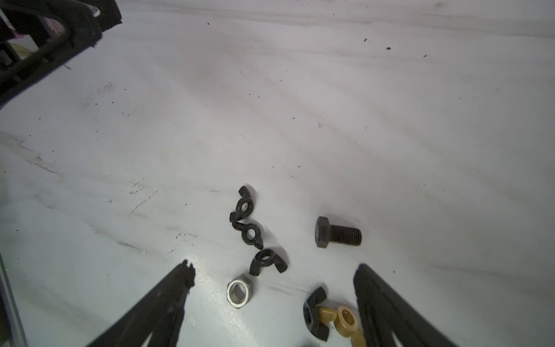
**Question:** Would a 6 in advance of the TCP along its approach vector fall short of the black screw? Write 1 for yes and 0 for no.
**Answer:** 0

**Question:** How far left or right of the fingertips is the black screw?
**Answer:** Right 2.1 in

